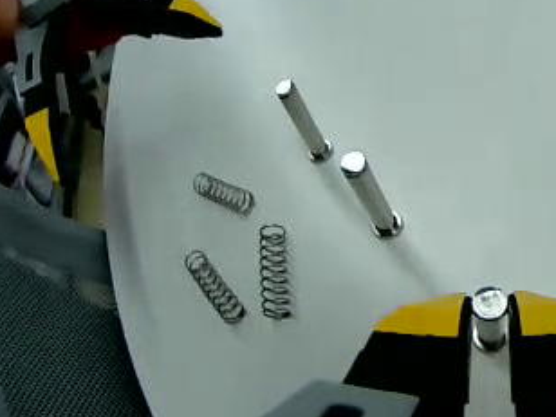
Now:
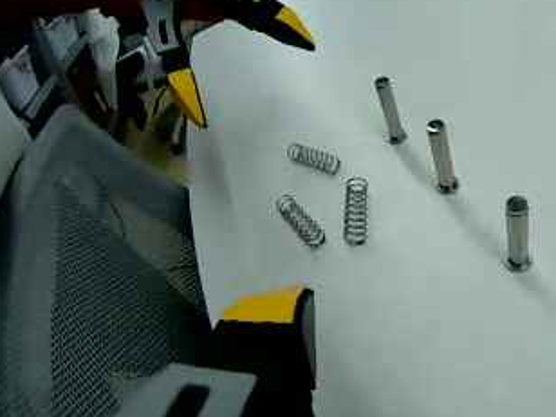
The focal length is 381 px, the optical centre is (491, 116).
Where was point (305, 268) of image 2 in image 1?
[226, 352]
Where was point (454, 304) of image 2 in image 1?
hidden
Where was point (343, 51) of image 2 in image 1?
[263, 33]
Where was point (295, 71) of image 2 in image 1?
[210, 65]
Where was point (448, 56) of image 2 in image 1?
[384, 30]
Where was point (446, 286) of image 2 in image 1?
hidden
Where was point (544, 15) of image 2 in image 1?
out of view
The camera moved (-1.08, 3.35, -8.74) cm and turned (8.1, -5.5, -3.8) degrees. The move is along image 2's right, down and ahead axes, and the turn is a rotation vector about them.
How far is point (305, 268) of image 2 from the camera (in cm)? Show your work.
Same point in image 1: (226, 352)
Lens distortion: too large to triangulate
Estimated depth ~ 22.5 cm
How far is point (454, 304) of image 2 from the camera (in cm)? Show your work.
Same point in image 1: hidden, so can't triangulate
Estimated depth ~ 20.6 cm
